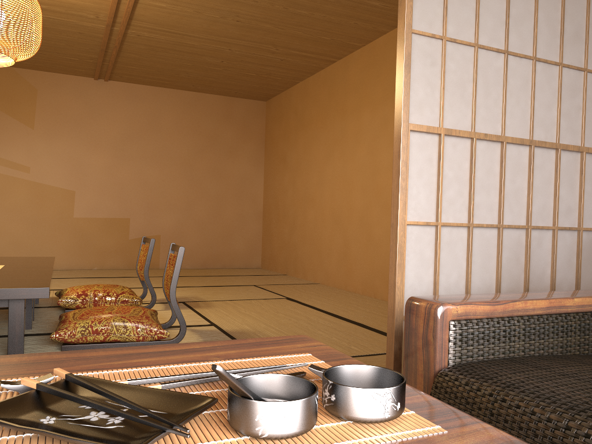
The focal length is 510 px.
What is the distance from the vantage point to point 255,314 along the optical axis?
385cm

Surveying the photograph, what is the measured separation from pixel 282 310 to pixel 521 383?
3.17m

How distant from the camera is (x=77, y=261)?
666 centimetres

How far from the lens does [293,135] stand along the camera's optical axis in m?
6.73

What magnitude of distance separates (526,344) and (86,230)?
6.40 meters

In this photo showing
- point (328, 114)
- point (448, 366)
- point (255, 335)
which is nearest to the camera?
point (448, 366)

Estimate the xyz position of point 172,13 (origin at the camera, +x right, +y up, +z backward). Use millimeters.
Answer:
(-1082, 1921, -4492)

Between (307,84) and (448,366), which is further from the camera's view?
(307,84)

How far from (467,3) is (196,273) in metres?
4.60

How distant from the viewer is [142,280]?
4.17 metres

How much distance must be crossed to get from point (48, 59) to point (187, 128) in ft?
6.31

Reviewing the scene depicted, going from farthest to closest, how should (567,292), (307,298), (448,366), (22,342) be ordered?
(307,298) → (22,342) → (567,292) → (448,366)

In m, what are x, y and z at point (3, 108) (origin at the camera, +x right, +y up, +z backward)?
(-3.58, 1.51, -6.27)

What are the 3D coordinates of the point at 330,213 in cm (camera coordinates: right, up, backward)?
(39, 22, -574)

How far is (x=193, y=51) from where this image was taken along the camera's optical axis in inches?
216

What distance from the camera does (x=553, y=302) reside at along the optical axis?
1251 millimetres

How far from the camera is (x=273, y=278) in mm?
6312

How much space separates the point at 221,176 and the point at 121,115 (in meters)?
1.57

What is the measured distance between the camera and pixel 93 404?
47 cm

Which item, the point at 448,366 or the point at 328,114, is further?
the point at 328,114

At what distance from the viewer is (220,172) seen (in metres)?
7.42

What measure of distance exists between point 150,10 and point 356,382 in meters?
4.60

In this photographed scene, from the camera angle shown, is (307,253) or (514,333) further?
(307,253)
